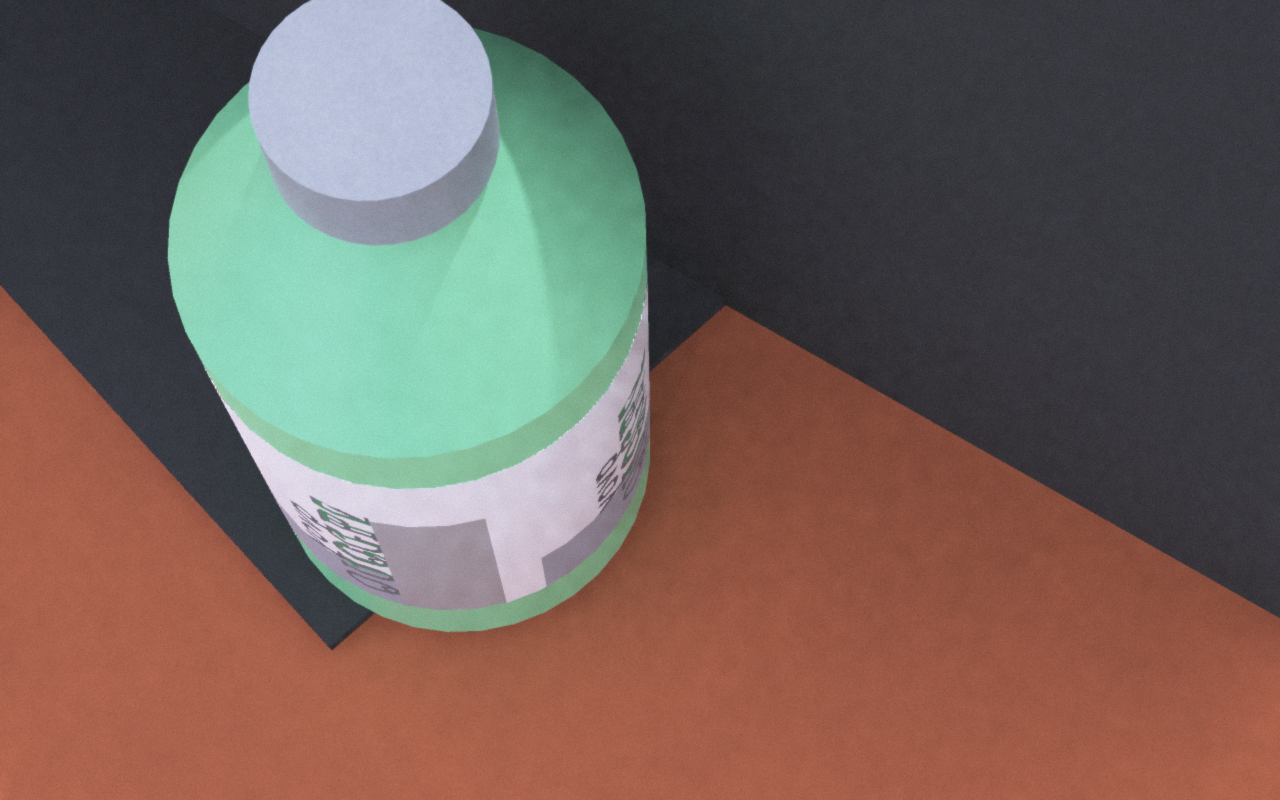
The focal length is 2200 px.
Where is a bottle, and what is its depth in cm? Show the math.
Location: (424, 308)
Edges: (181, 319), (647, 311)
Span in the image = √((647 − 181)² + (319 − 311)²) = 466 px
Physical span ≈ 6.5 cm
Depth = focal length × physical span / span in the image = 2200 × 6.5 / 466 = 30.7 cm
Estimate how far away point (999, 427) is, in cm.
38.6
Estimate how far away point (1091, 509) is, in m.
0.394
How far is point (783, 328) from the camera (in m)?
0.403
